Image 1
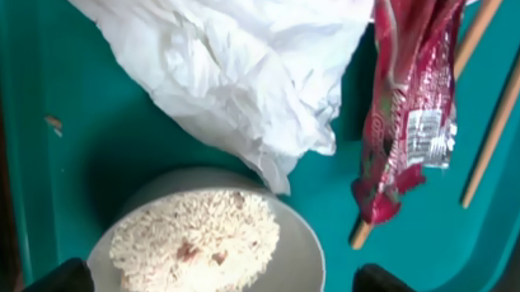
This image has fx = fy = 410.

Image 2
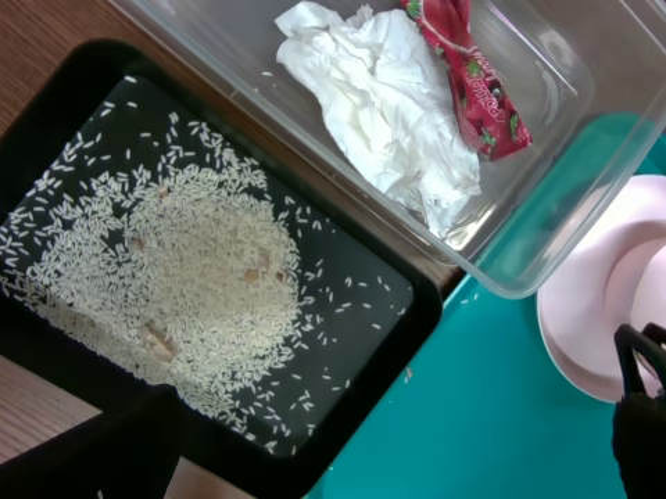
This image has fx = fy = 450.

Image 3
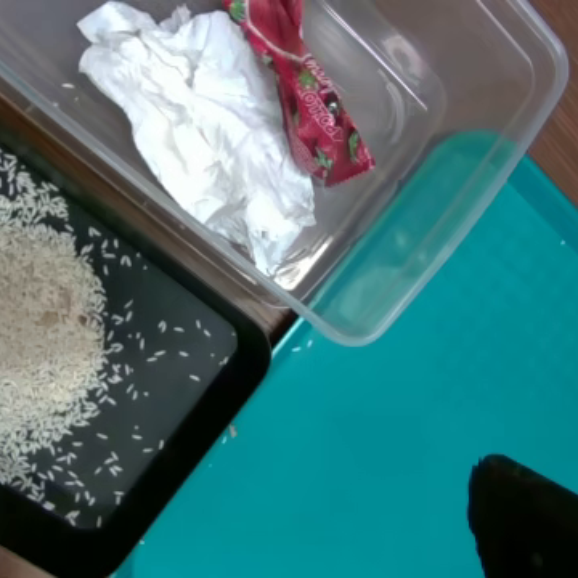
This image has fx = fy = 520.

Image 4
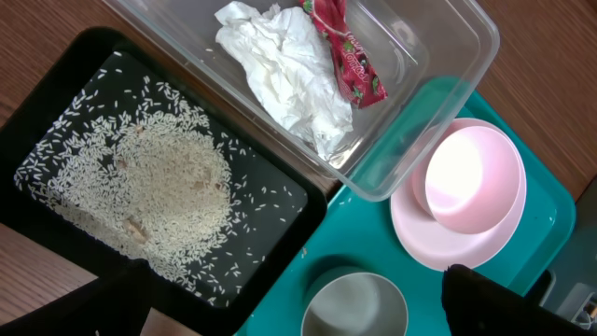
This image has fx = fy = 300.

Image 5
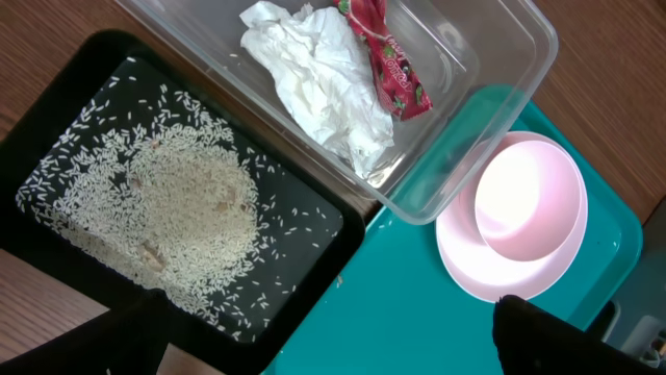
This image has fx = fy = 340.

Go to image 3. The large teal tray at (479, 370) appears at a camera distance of 0.383 m.
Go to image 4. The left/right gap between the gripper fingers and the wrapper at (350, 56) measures 0.047 m right.
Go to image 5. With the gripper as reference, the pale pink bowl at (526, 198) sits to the right.
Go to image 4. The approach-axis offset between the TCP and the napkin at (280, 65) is 0.234 m.
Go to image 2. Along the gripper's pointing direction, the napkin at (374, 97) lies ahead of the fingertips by 0.234 m.
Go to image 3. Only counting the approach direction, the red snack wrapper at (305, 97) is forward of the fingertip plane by 0.228 m.
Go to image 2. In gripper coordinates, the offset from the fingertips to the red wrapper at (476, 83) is 0.047 m right, 0.042 m up and 0.227 m forward.
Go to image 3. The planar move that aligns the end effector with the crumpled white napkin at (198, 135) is 0.014 m left and 0.021 m up.
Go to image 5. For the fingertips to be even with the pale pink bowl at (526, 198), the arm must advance 0.263 m.
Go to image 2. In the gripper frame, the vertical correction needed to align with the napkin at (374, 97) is 0.033 m up.
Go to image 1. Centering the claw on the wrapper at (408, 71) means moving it 0.078 m right and 0.020 m up.
